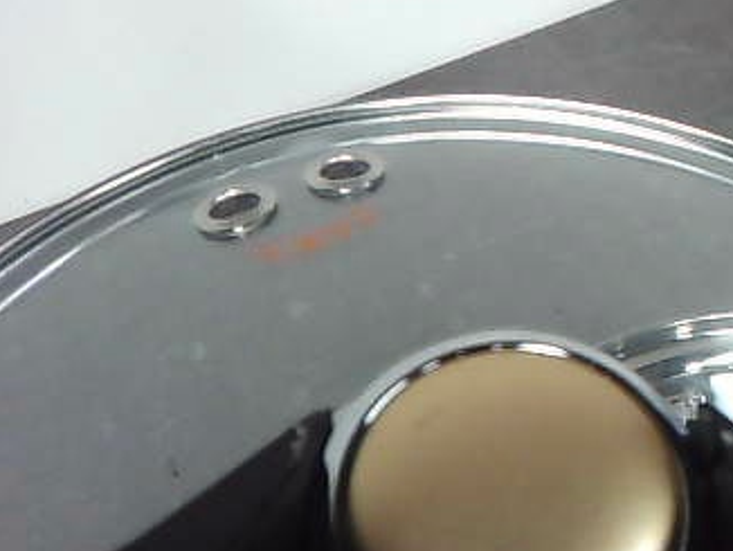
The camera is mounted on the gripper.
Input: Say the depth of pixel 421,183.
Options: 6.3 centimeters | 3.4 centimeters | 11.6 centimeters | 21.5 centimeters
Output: 21.5 centimeters
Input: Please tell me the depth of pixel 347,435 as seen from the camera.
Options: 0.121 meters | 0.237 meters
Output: 0.121 meters
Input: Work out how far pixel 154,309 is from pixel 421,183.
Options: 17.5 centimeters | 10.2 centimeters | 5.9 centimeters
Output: 5.9 centimeters
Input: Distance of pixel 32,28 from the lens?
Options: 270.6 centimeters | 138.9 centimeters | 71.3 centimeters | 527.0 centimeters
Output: 71.3 centimeters
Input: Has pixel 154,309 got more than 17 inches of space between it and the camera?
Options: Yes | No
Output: No
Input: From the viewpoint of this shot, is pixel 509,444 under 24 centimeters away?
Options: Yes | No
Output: Yes
